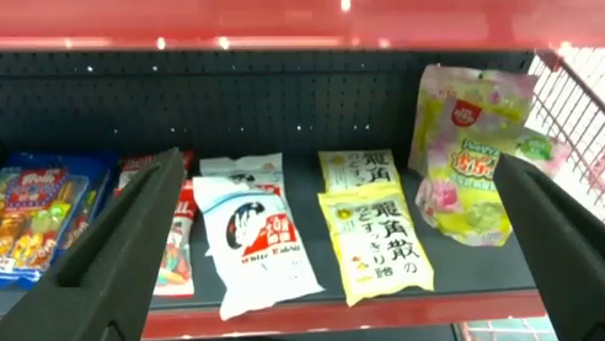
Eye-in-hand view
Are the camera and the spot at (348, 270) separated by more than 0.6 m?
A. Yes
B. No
B.
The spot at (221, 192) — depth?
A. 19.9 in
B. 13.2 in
A.
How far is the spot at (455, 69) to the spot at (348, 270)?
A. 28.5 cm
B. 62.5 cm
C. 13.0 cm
A.
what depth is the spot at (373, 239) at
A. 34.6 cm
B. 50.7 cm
B.
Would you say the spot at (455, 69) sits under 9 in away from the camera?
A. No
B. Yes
A.
